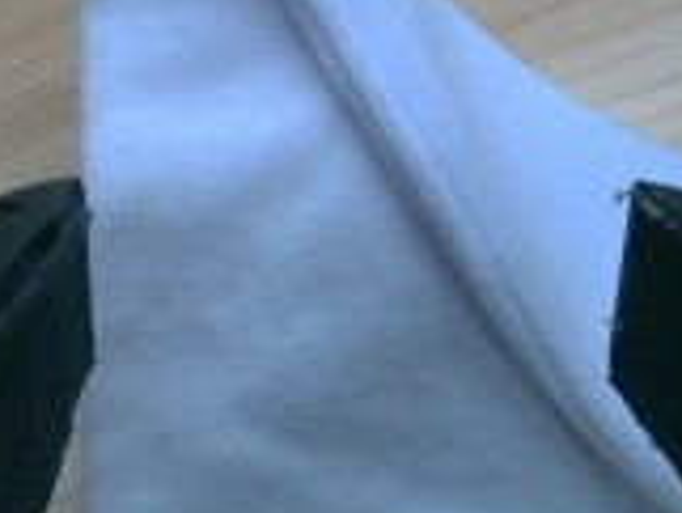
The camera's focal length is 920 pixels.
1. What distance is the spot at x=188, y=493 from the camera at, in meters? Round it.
Approx. 0.12 meters.
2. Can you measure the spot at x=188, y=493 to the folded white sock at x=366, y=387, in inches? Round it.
Approx. 1 inch.
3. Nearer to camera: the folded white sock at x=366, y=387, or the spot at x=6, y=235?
The spot at x=6, y=235.
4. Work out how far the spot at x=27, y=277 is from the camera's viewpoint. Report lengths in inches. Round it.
Approx. 3 inches.
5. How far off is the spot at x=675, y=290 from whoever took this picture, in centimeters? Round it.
Approx. 9 centimeters.
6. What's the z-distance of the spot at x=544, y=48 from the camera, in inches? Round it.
Approx. 7 inches.
